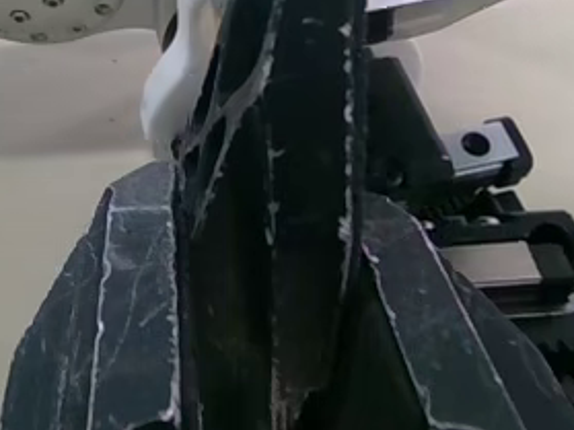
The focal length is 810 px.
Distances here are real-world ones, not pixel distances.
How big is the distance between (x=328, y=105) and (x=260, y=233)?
12 mm

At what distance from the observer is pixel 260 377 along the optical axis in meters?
0.08

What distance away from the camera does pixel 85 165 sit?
0.23 metres

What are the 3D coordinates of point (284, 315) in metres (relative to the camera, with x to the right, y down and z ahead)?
(0.000, 0.009, 0.073)

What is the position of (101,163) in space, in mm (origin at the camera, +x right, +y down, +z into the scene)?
(-54, -15, 236)

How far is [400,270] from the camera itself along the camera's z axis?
74mm

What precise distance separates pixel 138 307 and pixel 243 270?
11 millimetres

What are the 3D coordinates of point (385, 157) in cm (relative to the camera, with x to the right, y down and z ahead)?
(1.7, -1.0, 14.6)

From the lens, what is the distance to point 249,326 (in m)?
0.08

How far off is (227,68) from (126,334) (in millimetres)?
27

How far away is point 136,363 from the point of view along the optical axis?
0.06 m

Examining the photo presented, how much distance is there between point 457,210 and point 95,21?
0.12 m

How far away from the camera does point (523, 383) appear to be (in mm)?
67

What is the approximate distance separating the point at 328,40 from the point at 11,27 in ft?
0.54

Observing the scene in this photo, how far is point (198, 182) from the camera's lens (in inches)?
3.09

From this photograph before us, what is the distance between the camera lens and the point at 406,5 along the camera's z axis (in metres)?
0.11

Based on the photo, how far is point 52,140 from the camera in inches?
9.48
